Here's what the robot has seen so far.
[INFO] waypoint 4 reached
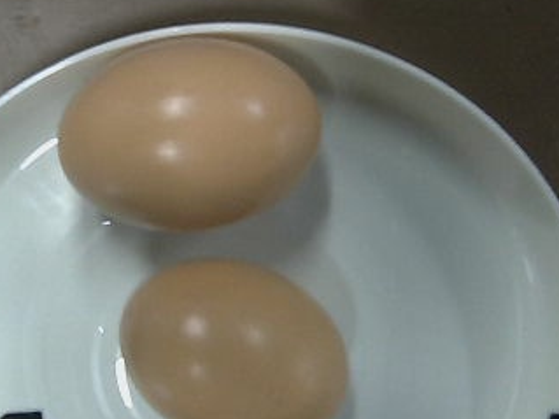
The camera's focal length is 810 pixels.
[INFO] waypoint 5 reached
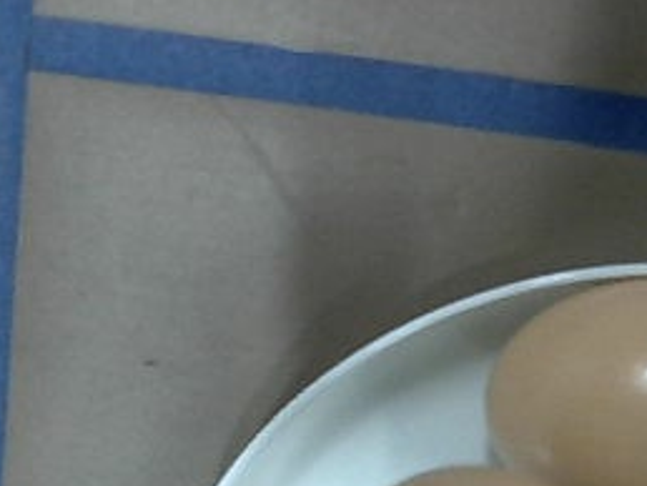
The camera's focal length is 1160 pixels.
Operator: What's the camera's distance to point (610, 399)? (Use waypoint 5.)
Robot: Looks like 7.0 inches.
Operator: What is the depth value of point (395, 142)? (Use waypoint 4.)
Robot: 7.8 inches or so.
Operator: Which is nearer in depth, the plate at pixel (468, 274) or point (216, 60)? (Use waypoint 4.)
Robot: Point (216, 60), by the look of it.
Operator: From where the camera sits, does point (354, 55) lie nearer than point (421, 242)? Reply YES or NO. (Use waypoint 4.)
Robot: YES
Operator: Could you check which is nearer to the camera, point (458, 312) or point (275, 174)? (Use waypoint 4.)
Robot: The closer one is point (275, 174).
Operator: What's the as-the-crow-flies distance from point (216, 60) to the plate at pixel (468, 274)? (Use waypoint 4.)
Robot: Estimated: 3.5 inches.
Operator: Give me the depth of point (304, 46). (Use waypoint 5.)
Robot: I'd estimate 8.1 inches.
